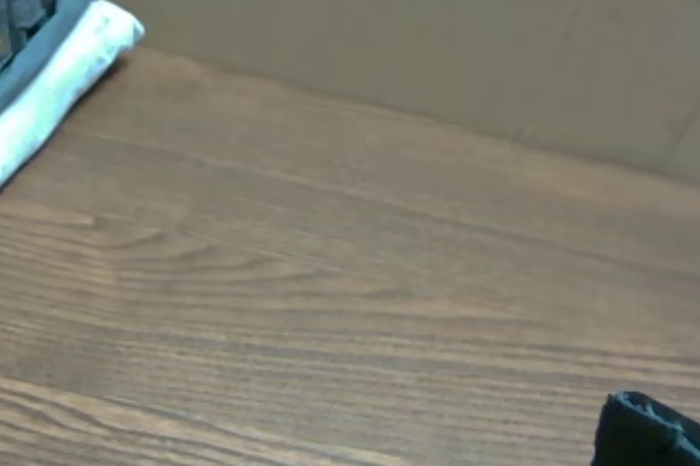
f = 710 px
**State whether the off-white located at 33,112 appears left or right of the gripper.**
left

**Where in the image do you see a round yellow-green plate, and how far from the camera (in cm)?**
can't see any round yellow-green plate

